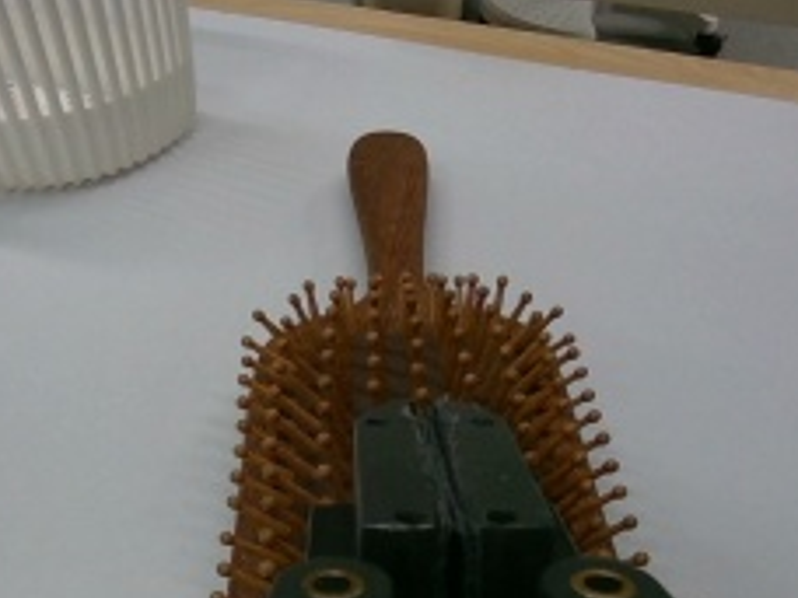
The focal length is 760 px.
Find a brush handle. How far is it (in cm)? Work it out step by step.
Position in the image: (390, 155)
Endpoints: (355, 206), (425, 206)
Size in the image = 425 − 355 = 70 px
Real size ≈ 2.4 cm
Distance from the camera = focal length × real size ÷ size in the image = 760 × 2.4 ÷ 70 = 26.1 cm
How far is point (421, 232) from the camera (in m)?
0.254
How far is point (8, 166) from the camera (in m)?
0.282
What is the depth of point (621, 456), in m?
0.200
